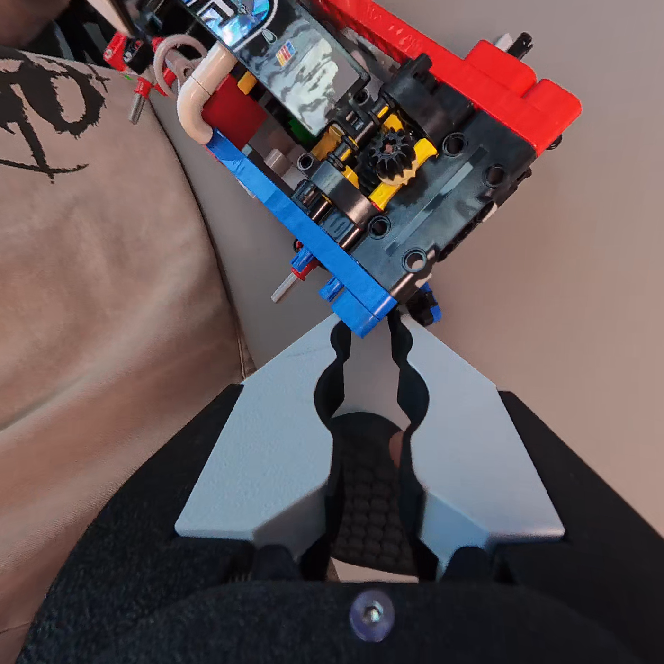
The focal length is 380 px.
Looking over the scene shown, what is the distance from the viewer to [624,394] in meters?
0.143

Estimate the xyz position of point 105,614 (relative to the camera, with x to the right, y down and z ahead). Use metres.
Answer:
(-0.031, 0.040, 0.055)

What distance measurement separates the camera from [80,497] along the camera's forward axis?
0.919 ft

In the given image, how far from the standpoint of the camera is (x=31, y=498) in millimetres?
266

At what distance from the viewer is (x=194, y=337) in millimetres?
336

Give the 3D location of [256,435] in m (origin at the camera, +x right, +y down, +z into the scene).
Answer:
(-0.015, 0.023, 0.082)

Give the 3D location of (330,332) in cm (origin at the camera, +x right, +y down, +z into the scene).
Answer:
(0.1, 0.1, 11.8)

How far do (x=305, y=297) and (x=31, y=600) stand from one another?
0.272m

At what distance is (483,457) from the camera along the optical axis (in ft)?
0.237

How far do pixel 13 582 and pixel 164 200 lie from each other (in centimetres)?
28.3

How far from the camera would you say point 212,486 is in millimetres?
72

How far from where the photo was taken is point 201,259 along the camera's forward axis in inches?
13.37

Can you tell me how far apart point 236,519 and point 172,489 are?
1.4cm

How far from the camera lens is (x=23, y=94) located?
0.982ft

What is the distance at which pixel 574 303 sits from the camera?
0.149 m

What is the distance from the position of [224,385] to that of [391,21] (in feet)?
0.981

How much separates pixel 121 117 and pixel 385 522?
14.55 inches
